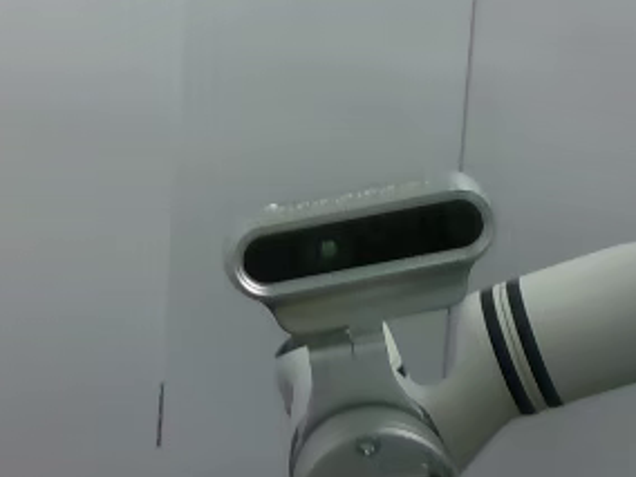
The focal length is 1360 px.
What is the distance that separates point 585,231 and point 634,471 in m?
0.282

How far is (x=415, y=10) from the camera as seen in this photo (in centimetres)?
91.3

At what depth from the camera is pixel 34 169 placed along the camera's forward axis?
85.5 centimetres

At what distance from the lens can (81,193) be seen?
861 mm

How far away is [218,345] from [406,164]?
0.574 ft

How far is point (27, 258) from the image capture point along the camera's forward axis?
2.817 feet

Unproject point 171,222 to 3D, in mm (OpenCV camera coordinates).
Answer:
(-95, -10, 881)

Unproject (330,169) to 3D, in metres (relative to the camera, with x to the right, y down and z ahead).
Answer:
(0.008, -0.047, 0.913)

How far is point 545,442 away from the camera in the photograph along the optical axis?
1120mm

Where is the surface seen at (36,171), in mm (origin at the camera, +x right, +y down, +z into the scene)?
(-178, -43, 855)

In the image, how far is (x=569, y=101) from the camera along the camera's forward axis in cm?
94.1

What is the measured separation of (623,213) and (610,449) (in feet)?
0.862

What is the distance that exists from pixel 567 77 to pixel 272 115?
205mm

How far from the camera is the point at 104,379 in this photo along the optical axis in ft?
2.870

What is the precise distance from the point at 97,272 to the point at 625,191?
36.4 cm

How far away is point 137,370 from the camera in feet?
2.883

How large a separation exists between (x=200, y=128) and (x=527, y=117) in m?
0.222

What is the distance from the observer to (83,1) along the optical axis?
33.51 inches
